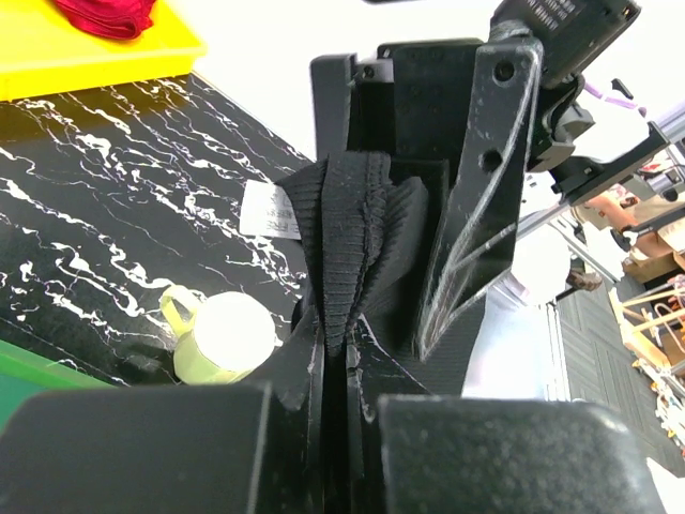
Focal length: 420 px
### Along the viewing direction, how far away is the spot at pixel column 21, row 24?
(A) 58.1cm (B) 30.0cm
(A)

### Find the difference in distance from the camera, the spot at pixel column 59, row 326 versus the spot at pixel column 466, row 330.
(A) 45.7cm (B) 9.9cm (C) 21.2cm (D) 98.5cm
(C)

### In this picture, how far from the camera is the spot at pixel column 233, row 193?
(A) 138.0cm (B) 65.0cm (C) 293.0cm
(B)

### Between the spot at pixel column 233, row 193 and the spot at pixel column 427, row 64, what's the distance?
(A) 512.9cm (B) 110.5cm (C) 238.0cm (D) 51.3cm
(D)

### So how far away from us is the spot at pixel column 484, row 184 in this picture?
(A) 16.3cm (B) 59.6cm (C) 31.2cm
(A)

